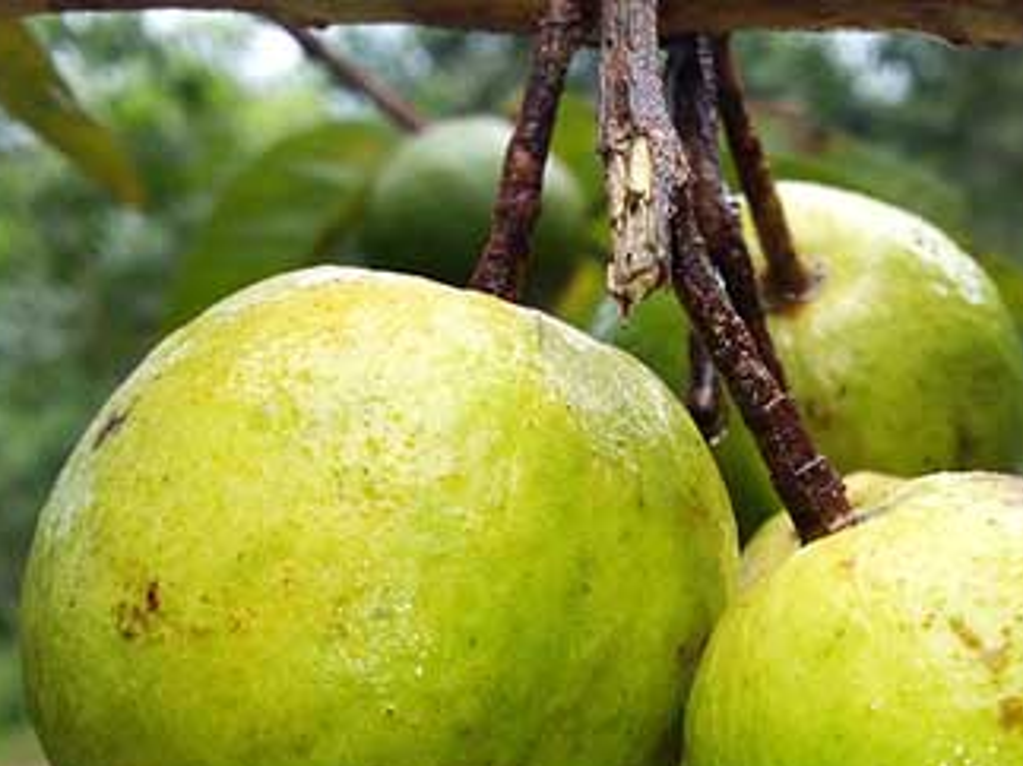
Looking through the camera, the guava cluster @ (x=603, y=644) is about 273 millimeters away.
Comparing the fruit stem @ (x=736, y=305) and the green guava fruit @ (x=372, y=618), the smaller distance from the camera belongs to the green guava fruit.
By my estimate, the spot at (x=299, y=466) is 265 millimeters from the camera.
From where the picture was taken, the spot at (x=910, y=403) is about 331 millimeters away.
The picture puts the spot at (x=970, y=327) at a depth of 338 millimeters.
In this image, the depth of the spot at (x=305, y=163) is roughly 521 millimeters.
